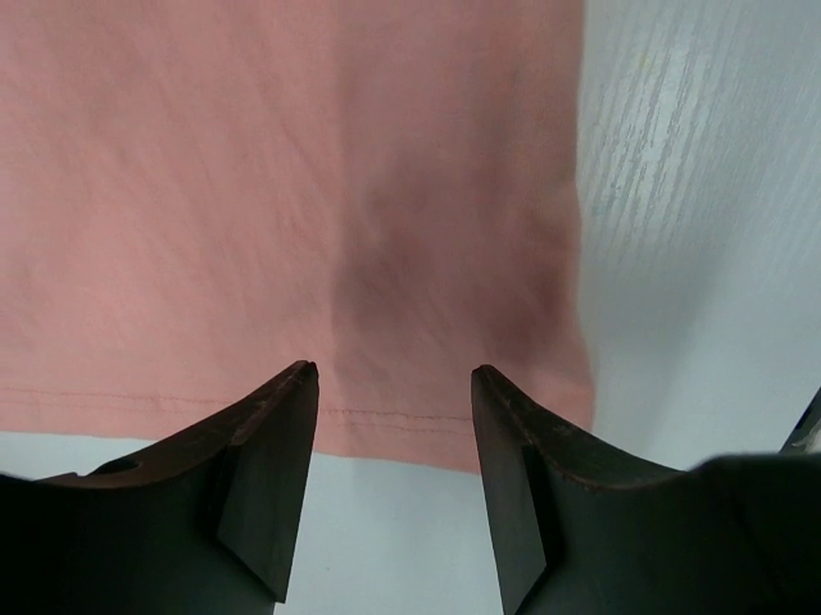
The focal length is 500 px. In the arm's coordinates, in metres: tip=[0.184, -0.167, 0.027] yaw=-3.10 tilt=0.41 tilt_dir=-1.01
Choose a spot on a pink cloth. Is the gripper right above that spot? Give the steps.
Pink cloth: at (252, 186)
Where the gripper would land: (406, 339)
Error right in the picture ≈ -0.044 m
Error up in the picture ≈ 0.049 m
Picture right, in the arm's axes = (cos(yaw), sin(yaw)) = (cos(-3.10), sin(-3.10)) = (-0.999, -0.042)
Picture up, in the arm's axes = (-sin(yaw), cos(yaw)) = (0.042, -0.999)
Move = error right * picture right + error up * picture up = -0.044 * (-0.999, -0.042) + 0.049 * (0.042, -0.999) = (0.046, -0.047) m
Goal = tip + move = (0.184, -0.167) + (0.046, -0.047) = (0.230, -0.214) m
Length of the move = sqrt(0.046^2 + (-0.047)^2) = 0.066 m
Lined up (within 0.02 m)? 0.066 >= 0.02, so no
